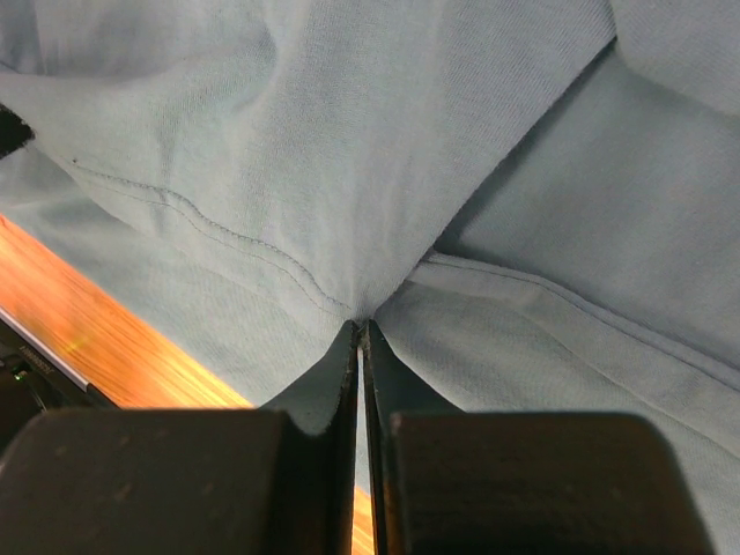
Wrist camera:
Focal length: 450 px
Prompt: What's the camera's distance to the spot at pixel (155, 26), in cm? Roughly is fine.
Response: roughly 16 cm

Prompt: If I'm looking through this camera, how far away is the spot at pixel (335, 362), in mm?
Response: roughly 109 mm

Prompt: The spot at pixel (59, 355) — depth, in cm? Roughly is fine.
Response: roughly 32 cm

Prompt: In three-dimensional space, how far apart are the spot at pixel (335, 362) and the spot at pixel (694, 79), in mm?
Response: roughly 99 mm

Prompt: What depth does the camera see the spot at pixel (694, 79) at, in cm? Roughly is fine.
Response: roughly 9 cm

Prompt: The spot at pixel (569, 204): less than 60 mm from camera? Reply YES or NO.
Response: NO

